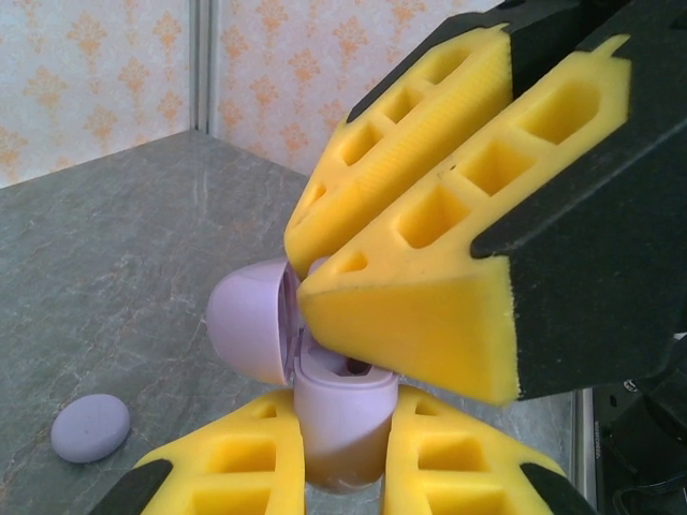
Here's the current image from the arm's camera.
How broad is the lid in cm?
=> 1.8
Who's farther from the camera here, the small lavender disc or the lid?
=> small lavender disc
